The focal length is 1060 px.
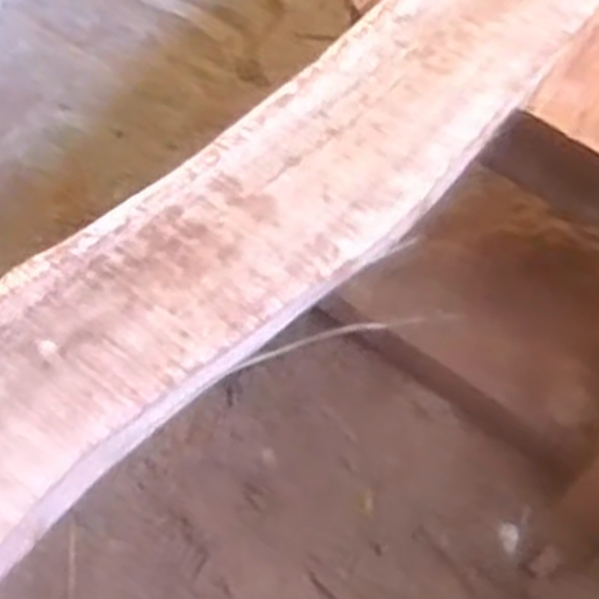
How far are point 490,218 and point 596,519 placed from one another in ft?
1.587

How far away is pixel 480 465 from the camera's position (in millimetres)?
1659

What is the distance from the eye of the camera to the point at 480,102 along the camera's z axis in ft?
3.478

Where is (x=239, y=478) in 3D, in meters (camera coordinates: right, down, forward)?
(-0.093, 0.272, 1.625)

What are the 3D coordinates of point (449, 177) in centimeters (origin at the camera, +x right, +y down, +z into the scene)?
(13.9, -11.5, 101.2)

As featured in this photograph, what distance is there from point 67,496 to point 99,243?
8.59 inches

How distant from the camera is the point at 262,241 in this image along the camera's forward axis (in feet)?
2.995

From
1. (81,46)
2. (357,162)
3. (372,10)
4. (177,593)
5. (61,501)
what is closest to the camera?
(61,501)

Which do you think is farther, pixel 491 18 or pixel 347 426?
pixel 347 426

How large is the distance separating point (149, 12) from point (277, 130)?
1.314m

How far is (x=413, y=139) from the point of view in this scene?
101.6cm

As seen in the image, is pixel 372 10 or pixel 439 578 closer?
pixel 372 10

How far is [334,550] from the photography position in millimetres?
1592

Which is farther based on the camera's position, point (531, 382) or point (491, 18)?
point (531, 382)

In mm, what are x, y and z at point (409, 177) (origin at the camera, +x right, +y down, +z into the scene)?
(101, -113, 993)

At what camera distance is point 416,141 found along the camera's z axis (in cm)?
101.6

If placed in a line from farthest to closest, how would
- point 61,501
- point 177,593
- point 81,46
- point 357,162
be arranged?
point 81,46, point 177,593, point 357,162, point 61,501

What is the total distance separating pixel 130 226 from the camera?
0.889 meters

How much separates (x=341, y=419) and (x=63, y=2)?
3.550 feet

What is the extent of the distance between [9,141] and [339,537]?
0.954 meters

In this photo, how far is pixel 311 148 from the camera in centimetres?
98.2

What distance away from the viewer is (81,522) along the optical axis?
149.4 centimetres

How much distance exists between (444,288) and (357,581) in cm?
46.6
